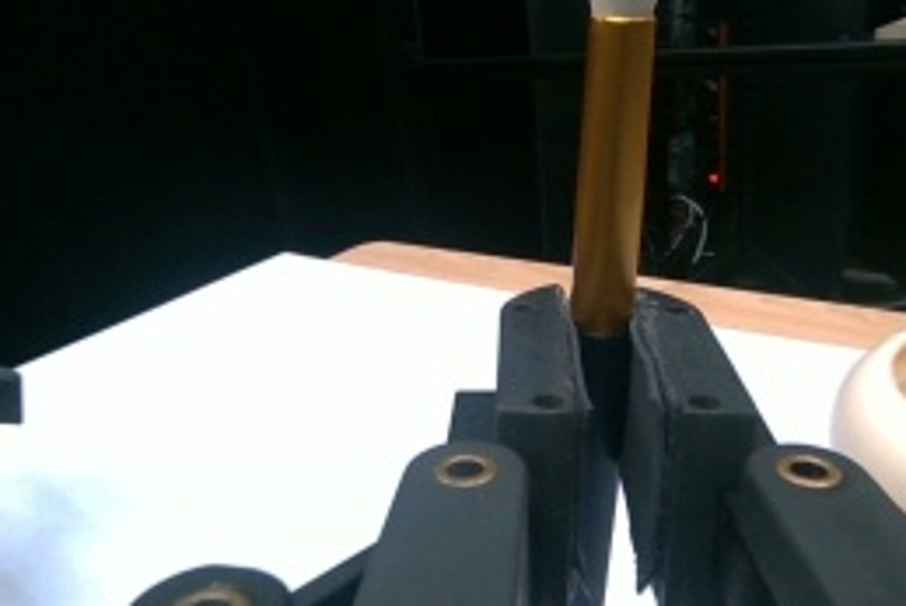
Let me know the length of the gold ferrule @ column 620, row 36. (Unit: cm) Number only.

3.9

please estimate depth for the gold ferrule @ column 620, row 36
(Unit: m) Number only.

0.088

